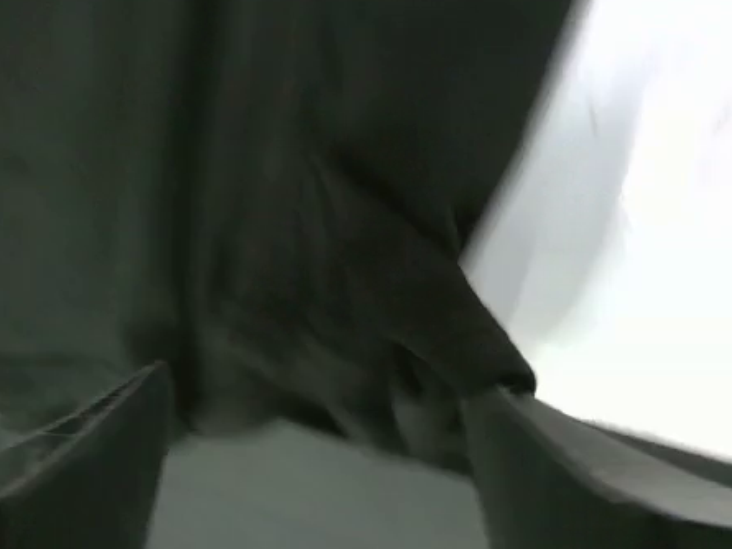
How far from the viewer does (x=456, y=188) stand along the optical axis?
167 millimetres

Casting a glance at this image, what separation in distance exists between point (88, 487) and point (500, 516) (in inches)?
2.97

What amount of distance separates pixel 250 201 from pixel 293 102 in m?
0.03

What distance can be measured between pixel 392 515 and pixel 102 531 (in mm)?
116

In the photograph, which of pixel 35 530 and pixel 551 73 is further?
pixel 551 73

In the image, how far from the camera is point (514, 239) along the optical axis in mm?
168

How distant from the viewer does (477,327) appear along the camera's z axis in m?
0.17

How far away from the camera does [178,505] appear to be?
220mm

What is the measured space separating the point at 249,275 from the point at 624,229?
0.10 m

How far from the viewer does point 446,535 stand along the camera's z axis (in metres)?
0.20

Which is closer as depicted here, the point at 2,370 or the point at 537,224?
the point at 537,224

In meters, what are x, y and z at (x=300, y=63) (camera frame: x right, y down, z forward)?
(-0.017, -0.053, 0.163)

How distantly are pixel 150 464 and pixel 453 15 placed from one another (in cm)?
12.2

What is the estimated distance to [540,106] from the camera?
157 millimetres

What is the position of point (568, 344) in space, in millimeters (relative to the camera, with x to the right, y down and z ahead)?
(53, 19, 173)

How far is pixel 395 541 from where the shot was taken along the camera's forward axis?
204mm

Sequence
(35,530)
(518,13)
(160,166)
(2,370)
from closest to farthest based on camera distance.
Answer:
1. (35,530)
2. (518,13)
3. (160,166)
4. (2,370)

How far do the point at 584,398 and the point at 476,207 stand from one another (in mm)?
60

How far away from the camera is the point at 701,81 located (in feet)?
0.48

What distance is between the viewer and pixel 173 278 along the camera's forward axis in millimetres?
191

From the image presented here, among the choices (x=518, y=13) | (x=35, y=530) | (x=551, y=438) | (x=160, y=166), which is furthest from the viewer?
(x=160, y=166)

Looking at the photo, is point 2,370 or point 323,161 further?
point 2,370

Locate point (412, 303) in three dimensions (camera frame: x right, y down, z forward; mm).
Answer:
(12, 8, 171)
